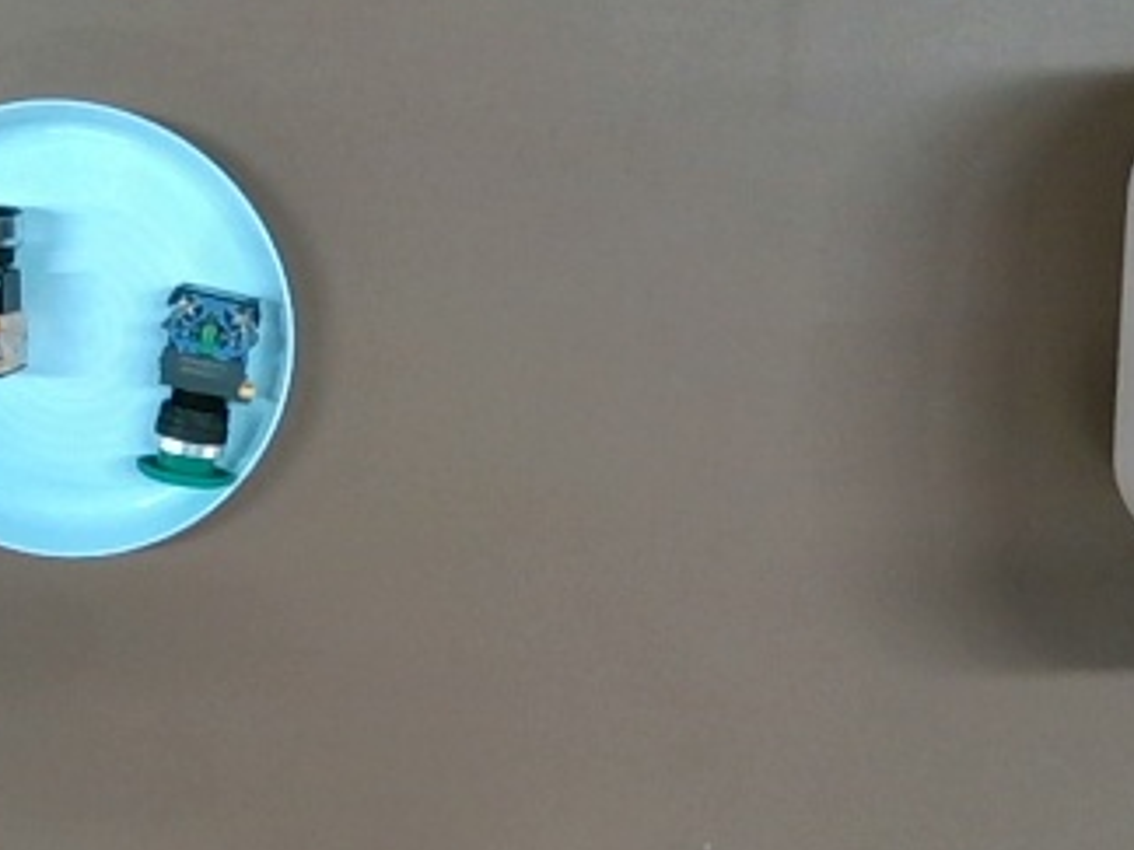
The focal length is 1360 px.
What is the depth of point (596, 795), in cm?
60.2
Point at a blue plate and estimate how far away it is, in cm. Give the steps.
Pixel: (26, 456)
Edges: (63, 103), (63, 554)
Size in pixels = 554 - 103 = 451 px
Actual size ≈ 18.2 cm
Depth = focal length · actual size / size in pixels = 1360 · 18.2 / 451 = 54.9 cm
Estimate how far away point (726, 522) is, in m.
0.58
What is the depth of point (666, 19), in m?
0.54
